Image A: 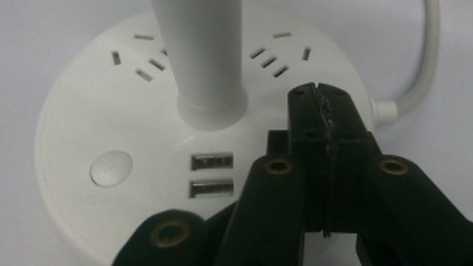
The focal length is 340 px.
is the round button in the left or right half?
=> left
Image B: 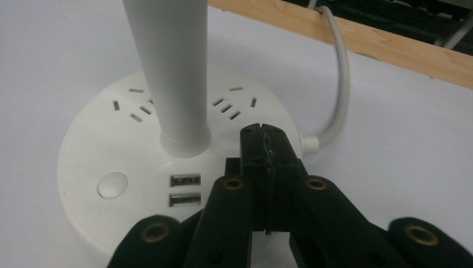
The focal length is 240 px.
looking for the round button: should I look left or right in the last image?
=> left
